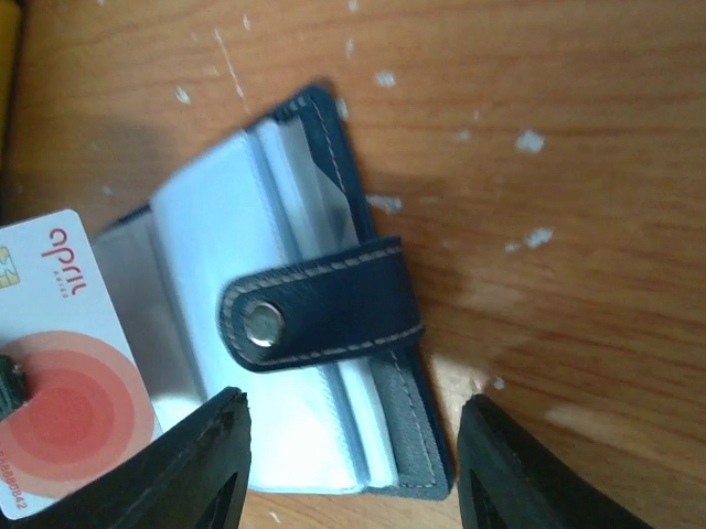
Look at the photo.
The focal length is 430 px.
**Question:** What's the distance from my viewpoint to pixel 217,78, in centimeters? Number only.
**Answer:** 12.6

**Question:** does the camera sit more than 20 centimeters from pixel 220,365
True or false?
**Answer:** false

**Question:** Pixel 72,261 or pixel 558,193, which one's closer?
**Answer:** pixel 558,193

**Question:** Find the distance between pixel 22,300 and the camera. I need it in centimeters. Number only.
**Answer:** 12.5

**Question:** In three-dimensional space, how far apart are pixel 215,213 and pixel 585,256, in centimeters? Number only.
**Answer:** 8.9

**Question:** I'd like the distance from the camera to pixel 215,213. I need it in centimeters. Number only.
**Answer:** 11.6

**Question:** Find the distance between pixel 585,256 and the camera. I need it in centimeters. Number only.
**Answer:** 7.7

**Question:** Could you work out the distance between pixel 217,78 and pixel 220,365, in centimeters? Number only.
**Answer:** 8.5

